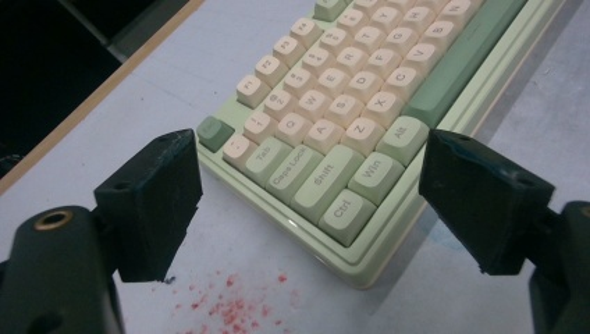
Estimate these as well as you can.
The real-world width of the Ctrl key at pixel [351, 210] is close to 0.017 m.
The camera is separated from the keyboard by 0.169 m.
The Ctrl key at pixel [351, 210] lies at roughly 0.133 m from the camera.
